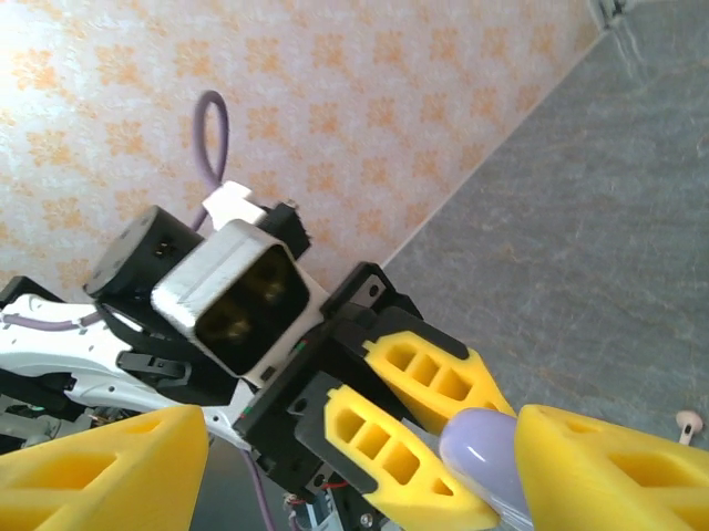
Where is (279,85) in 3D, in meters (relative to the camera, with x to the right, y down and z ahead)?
(-0.116, -0.258, 0.630)

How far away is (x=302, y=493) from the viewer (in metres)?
0.190

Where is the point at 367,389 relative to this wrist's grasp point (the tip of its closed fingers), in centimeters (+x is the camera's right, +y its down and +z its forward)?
(0.3, 2.1, 9.6)

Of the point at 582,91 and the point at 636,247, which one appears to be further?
the point at 582,91

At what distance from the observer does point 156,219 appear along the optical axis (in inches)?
8.24

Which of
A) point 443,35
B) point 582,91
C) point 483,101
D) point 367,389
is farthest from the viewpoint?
point 483,101

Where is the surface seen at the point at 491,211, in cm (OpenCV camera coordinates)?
(19.0, -7.2, 62.1)

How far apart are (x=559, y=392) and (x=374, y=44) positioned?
537mm

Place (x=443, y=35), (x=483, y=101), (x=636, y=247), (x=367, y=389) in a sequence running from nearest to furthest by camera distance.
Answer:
(x=367, y=389) → (x=636, y=247) → (x=443, y=35) → (x=483, y=101)

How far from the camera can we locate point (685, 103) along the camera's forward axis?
499 mm

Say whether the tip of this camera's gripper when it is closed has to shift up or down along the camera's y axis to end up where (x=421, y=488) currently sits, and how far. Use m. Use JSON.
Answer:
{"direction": "down", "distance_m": 0.034}

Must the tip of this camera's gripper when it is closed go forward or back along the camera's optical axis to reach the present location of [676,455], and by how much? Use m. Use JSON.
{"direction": "back", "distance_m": 0.025}

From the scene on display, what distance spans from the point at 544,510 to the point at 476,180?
2.123 ft

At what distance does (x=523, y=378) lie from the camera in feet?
1.457

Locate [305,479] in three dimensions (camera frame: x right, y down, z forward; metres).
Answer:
(-0.024, 0.096, 0.189)

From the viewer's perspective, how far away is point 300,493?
190mm

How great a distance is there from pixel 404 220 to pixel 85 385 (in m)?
0.550

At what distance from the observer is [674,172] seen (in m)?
0.459

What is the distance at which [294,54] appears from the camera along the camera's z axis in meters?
0.618

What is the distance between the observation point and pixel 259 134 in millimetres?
650

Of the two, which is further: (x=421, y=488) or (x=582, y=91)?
(x=582, y=91)

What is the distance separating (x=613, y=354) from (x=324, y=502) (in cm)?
37.4

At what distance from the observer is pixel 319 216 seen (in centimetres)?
73.7

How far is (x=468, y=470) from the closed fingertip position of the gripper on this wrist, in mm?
47

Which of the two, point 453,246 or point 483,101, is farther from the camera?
point 483,101

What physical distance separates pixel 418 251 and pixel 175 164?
1.268ft

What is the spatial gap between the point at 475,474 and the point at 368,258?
689 millimetres
